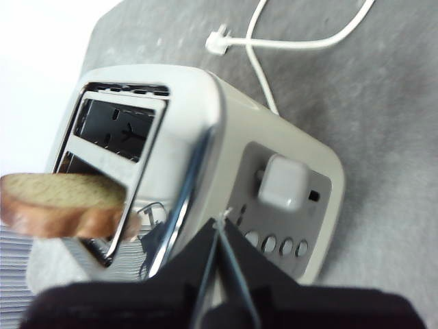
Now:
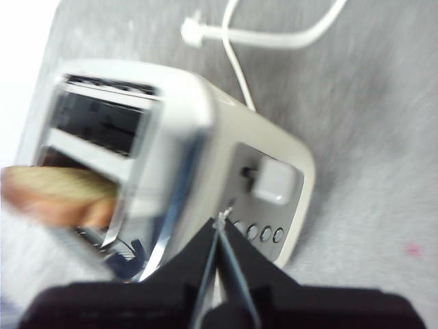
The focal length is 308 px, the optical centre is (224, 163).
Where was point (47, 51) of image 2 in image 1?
[85, 73]
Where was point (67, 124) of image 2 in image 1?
[86, 131]
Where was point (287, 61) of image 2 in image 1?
[313, 64]
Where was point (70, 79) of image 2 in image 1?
[92, 87]
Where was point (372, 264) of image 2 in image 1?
[413, 285]
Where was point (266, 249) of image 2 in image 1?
[288, 264]
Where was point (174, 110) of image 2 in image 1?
[180, 108]
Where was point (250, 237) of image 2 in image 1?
[268, 249]
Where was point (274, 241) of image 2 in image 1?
[298, 255]
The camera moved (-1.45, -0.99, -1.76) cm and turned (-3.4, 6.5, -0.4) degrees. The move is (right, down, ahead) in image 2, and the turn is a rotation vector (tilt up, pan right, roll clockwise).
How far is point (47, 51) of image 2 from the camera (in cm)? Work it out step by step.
In image 1: (85, 73)
Lens distortion: small
With the camera's turn undone = (85, 73) rotated by (3.4, -6.5, 0.4) degrees = (38, 45)
Disparity in x = 38 − 47 = -9 px, too small to triangulate
Estimated depth ≈ 87.5 cm
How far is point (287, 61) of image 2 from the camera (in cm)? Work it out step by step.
In image 1: (313, 64)
Lens distortion: small
With the camera's turn undone = (313, 64) rotated by (3.4, -6.5, 0.4) degrees = (278, 47)
Disparity in y = 47 − 61 = -14 px
Pixels from centre = 47 − 163 = -116 px
Depth = (focal length × move down − pixels from centre × move ahead) / disparity = (308 × (-0.99) − (-116) × (-1.76)) / (-14) = (-304.92 − 204.16) / (-14) = -509.08 / (-14) = 36.4 cm
